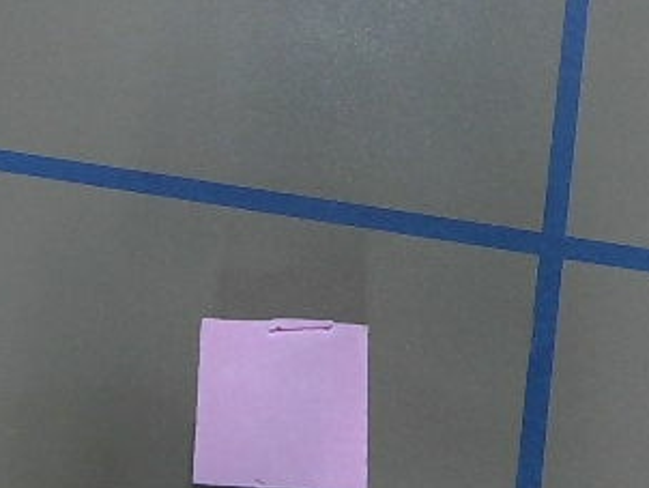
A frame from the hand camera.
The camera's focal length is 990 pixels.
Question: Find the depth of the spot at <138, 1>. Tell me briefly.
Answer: Roughly 17.9in.

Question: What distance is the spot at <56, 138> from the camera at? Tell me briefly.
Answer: The spot at <56, 138> sits about 17.5in away.

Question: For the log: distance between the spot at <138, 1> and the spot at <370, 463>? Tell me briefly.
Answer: About 9.2in, straight-line.

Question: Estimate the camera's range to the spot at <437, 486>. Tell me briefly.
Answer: Close to 16.7in.

